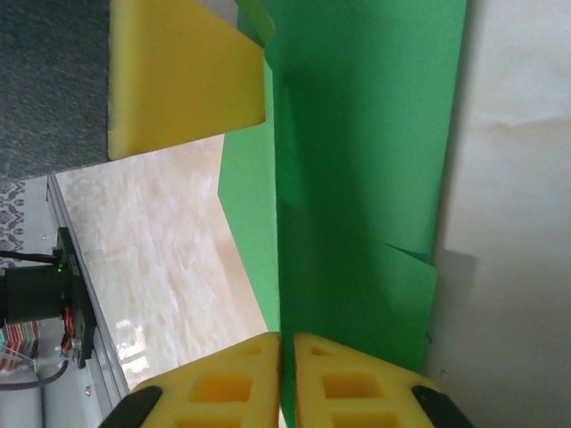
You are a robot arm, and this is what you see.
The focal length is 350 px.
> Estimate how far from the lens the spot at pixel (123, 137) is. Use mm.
64
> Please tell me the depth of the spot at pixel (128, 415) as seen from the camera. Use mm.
56
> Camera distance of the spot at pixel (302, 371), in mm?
70
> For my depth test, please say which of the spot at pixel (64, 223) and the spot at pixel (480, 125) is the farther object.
spot at pixel (64, 223)
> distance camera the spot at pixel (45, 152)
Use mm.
64
